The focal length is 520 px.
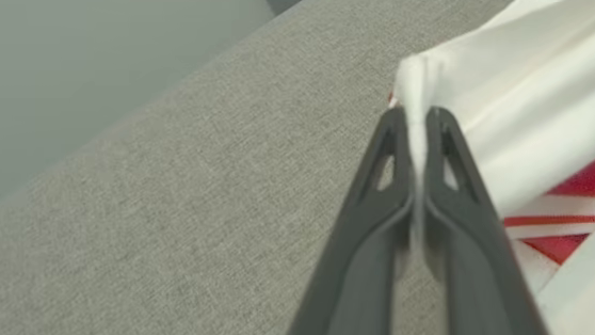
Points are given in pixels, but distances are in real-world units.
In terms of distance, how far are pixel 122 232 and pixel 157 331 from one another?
0.059 m

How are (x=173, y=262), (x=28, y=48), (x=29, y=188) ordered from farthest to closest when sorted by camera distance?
(x=28, y=48) → (x=29, y=188) → (x=173, y=262)

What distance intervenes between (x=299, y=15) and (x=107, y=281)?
0.191 metres

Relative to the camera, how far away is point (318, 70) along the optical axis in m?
0.288

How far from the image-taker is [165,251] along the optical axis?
10.15 inches

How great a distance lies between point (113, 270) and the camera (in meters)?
0.265

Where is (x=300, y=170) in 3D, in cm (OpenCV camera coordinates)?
(0.2, 0.1, 25.2)

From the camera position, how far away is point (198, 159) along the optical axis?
286 millimetres

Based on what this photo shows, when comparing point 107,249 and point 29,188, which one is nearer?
point 107,249

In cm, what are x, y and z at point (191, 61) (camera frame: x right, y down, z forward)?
(-12.7, -13.0, 65.9)

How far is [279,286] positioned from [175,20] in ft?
1.547

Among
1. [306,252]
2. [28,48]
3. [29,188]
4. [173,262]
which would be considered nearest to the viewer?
[306,252]

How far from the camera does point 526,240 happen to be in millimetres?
186

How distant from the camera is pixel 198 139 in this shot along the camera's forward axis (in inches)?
11.65

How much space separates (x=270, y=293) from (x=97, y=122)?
495 mm

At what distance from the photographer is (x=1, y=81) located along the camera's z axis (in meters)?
0.576

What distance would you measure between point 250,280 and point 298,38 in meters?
0.153

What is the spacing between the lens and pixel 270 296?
0.733ft

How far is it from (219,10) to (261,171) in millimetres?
427

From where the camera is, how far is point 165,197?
0.910 ft

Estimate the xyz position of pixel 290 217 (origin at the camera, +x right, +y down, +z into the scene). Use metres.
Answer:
(-0.002, 0.021, 0.239)

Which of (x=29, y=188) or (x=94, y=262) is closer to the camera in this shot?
(x=94, y=262)

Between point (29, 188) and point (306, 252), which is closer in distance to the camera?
point (306, 252)
